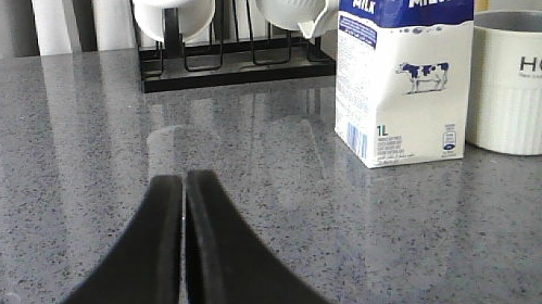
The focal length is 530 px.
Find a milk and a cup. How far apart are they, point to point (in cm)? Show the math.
Milk: pixel (403, 23), depth ~ 35.1 cm
Cup: pixel (508, 83), depth ~ 37.8 cm
Gap in the image plane ~ 9.3 cm
Depth gap = 37.8 - 35.1 = 2.7 cm
Total distance = sqrt(gap in the image plane**2 + depth gap**2) = sqrt(9.3**2 + 2.7**2) = 9.7 cm
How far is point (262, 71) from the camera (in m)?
0.589
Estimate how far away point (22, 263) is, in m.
0.318
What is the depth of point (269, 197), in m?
0.367
